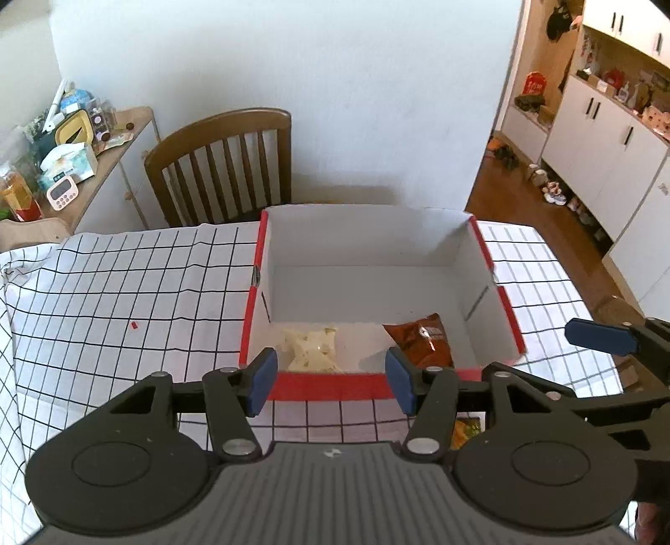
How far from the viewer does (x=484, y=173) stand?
2133mm

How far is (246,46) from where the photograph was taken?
0.75m

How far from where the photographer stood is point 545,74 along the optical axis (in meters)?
1.91

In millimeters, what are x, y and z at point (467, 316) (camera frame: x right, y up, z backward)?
(188, -52, -404)

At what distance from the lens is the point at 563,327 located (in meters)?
0.41

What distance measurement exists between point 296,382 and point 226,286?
8.66 inches

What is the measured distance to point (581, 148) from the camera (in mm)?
1564

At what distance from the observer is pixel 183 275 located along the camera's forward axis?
0.45 m

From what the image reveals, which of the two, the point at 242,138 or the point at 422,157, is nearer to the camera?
the point at 242,138

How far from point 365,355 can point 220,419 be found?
1.051 feet

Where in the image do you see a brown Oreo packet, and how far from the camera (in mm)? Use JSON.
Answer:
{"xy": [421, 339], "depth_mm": 342}

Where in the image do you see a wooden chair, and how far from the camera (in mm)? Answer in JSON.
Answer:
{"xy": [226, 163], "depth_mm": 887}

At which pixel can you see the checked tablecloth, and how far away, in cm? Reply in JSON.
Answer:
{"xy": [125, 301], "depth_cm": 41.2}

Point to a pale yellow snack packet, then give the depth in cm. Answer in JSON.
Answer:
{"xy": [310, 346], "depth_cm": 33.7}

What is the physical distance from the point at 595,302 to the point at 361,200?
60.65 inches

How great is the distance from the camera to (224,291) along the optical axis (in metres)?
0.43

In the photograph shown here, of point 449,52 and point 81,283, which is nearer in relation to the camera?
point 81,283

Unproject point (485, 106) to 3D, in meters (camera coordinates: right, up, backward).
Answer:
(0.598, 0.671, -0.975)

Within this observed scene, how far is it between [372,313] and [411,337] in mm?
77

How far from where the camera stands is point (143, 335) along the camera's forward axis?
380 mm

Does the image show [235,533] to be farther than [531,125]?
No
